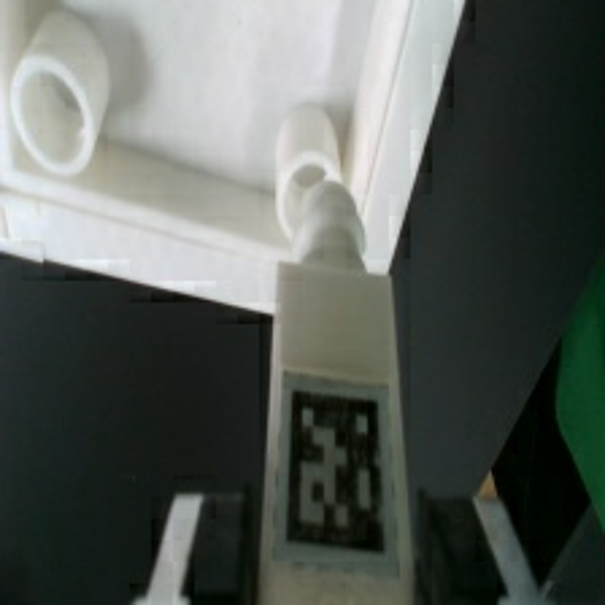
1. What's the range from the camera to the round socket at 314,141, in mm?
Approximately 200 mm
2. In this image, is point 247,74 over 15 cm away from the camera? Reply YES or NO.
YES
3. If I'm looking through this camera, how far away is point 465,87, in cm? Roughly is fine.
Approximately 22 cm
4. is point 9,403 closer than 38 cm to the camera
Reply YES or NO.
YES
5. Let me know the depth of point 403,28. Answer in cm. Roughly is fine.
Approximately 17 cm
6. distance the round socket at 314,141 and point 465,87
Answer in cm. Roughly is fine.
Approximately 8 cm
